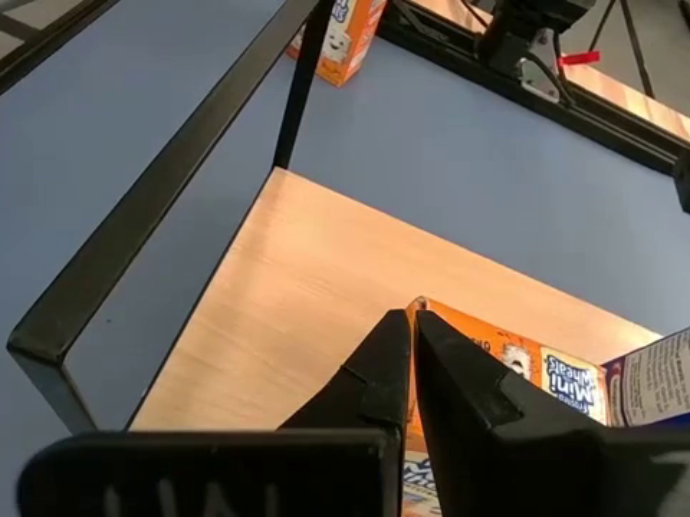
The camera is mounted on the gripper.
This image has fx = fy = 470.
By how much does the camera's distance to the spot at pixel (571, 257) exceed its distance to the spot at pixel (421, 290)?
about 12.1 centimeters
How far from the spot at pixel (421, 290) is the spot at pixel (35, 270)?
about 22.5 centimeters
Along the viewing direction, how far away is the spot at pixel (22, 217)?
about 28.9 centimeters
